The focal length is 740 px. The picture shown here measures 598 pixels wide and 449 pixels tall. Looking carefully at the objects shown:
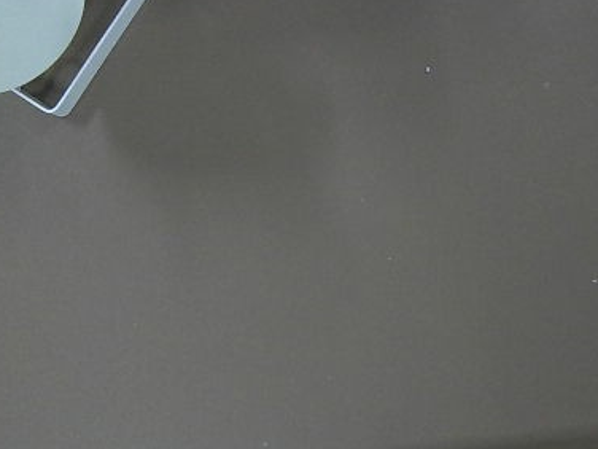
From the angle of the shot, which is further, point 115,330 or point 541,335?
point 115,330

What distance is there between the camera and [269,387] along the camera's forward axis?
377mm

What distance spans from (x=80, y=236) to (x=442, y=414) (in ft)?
0.67

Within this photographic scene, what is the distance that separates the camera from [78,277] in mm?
389

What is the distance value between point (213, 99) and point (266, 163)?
0.04m

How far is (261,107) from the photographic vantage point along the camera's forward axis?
37.8 cm

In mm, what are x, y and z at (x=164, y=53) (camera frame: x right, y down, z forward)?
(-69, -88, 384)

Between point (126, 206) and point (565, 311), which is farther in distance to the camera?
point (126, 206)

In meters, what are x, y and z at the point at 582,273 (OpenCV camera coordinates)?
(0.141, 0.024, 0.360)

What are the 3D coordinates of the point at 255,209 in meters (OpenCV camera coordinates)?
(-0.022, -0.008, 0.379)

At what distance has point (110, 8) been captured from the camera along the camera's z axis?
0.38 m

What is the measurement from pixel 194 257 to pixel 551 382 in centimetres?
18.8

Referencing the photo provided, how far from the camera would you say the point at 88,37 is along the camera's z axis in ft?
1.26

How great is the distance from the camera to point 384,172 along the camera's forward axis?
0.37 metres

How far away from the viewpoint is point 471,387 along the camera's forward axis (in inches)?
14.40

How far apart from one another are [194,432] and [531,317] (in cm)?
17.7

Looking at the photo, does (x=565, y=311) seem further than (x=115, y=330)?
No

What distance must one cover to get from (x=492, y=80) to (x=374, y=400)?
171mm

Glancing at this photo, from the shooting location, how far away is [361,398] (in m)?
0.37

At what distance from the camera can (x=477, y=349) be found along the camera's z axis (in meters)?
0.37

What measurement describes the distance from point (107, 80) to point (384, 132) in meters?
0.14
